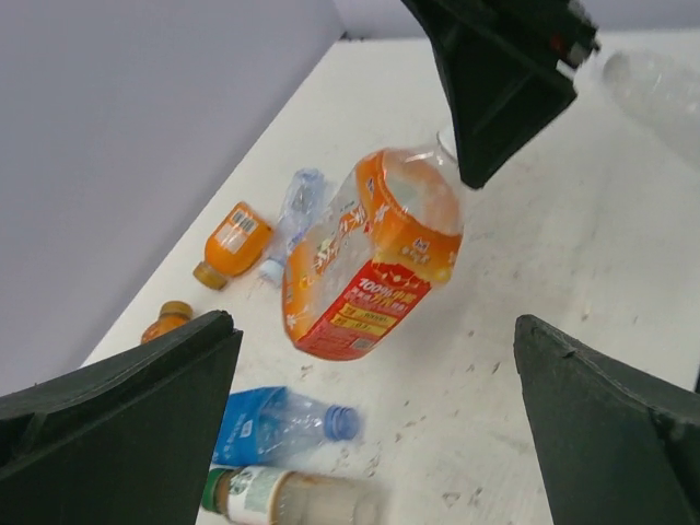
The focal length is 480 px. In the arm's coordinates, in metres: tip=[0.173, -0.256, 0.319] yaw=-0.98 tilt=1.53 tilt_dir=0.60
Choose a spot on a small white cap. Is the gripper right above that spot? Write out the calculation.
Small white cap: pixel (270, 268)
Going straight down, the gripper lands at: (503, 505)
Gap right in the image ≈ -0.237 m
Gap up in the image ≈ 0.264 m
Image right, in the arm's axes = (cos(yaw), sin(yaw)) = (cos(-0.98), sin(-0.98)) = (0.557, -0.830)
Image up, in the arm's axes = (-sin(yaw), cos(yaw)) = (0.830, 0.557)
Move = gap right × image right + gap up × image up = -0.237 × (0.557, -0.830) + 0.264 × (0.830, 0.557) = (0.087, 0.344) m
Goal = tip + move = (0.173, -0.256) + (0.087, 0.344) = (0.260, 0.088) m
Distance to move = √(0.087² + 0.344²) = 0.355 m
Lined up (within 0.02 m)? 0.355 ≥ 0.02, so no
